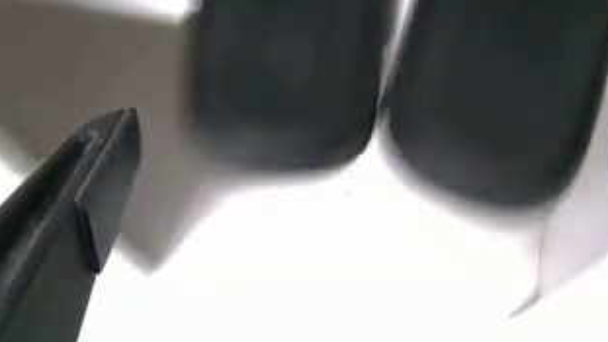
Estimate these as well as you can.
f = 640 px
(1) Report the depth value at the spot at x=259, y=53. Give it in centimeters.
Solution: 22.6 centimeters.
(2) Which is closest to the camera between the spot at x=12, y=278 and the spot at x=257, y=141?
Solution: The spot at x=12, y=278.
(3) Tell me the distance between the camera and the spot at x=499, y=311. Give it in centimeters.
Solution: 40.2 centimeters.
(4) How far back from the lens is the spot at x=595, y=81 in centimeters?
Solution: 20.5 centimeters.
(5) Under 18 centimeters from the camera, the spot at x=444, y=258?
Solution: No.
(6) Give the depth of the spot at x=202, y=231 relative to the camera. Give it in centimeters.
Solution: 44.3 centimeters.
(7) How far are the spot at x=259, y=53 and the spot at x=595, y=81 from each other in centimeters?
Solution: 11.5 centimeters.
